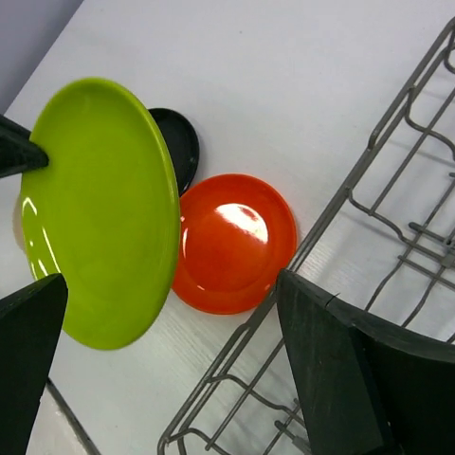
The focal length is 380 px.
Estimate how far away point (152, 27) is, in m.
0.544
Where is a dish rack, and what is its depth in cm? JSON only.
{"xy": [435, 118], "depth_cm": 34.6}
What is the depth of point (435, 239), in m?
0.321
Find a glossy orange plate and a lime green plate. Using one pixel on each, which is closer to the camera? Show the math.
Glossy orange plate: at (237, 239), depth ≈ 39.9 cm
Lime green plate: at (100, 209), depth ≈ 22.0 cm
Depths: 22.0 < 39.9
Answer: lime green plate
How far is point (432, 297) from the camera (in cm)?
31.2
